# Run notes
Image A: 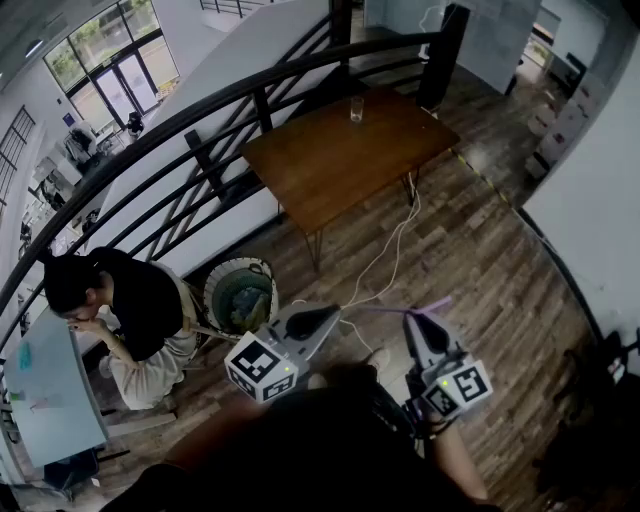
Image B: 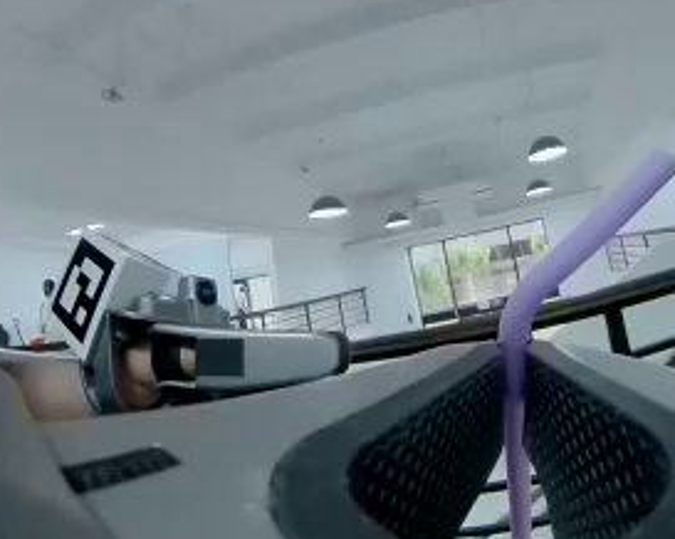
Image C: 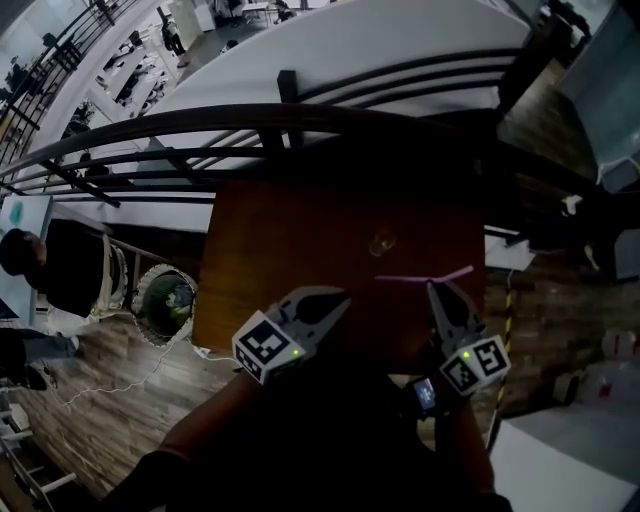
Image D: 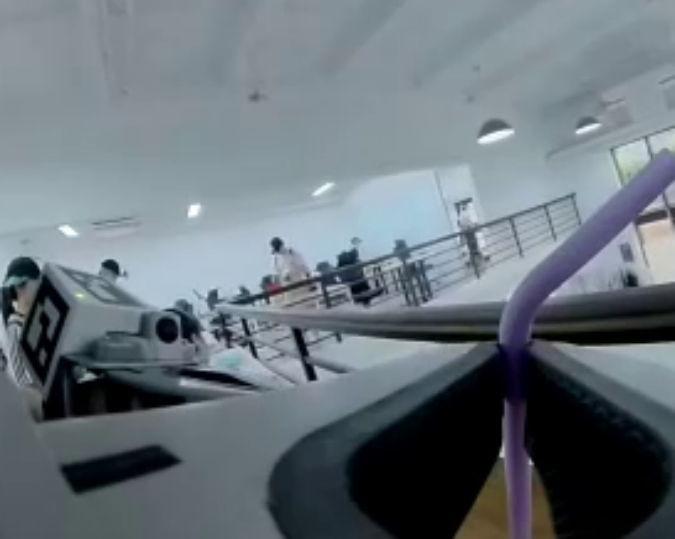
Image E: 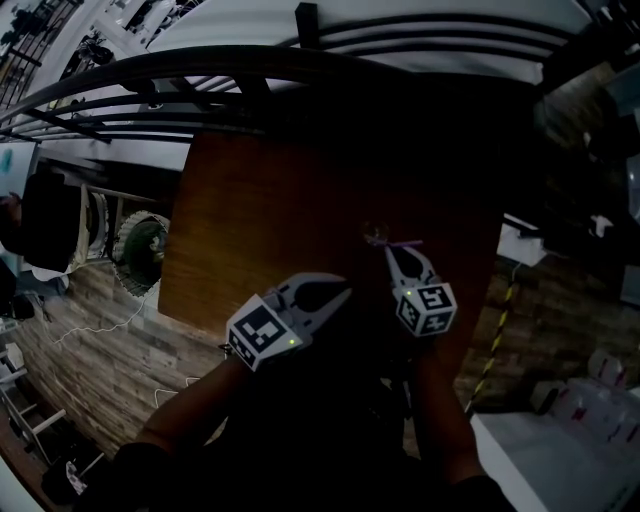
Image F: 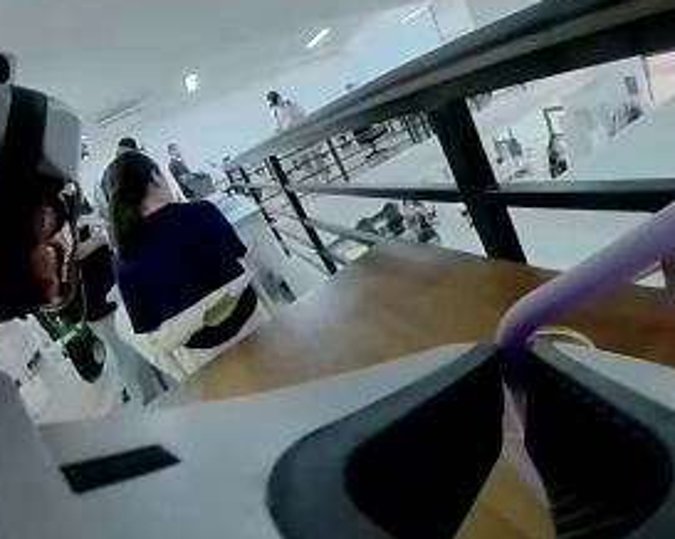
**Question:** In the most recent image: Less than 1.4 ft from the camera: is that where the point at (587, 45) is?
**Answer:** Yes.

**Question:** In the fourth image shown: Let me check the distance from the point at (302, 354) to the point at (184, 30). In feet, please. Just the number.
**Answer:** 11.3

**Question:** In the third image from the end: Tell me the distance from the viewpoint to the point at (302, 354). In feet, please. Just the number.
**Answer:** 6.4

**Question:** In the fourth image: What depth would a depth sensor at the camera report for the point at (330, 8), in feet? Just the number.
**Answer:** 11.6

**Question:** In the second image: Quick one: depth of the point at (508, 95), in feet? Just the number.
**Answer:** 15.6

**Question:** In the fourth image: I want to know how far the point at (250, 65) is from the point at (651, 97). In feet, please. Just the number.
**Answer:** 19.7

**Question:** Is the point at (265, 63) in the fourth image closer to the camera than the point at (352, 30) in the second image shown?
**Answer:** No.

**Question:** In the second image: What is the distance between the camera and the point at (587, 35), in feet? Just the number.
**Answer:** 10.6

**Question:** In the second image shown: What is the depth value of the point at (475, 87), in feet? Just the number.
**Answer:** 15.0

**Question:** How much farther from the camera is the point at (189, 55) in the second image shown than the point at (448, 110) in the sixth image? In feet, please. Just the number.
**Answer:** 11.1

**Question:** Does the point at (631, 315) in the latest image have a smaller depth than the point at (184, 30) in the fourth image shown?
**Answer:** Yes.

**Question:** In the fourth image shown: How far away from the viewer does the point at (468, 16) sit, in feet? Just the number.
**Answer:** 12.2

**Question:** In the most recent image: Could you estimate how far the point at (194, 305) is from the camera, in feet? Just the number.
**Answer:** 4.2

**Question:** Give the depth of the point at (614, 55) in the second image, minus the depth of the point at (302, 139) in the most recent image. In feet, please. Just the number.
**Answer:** 6.7

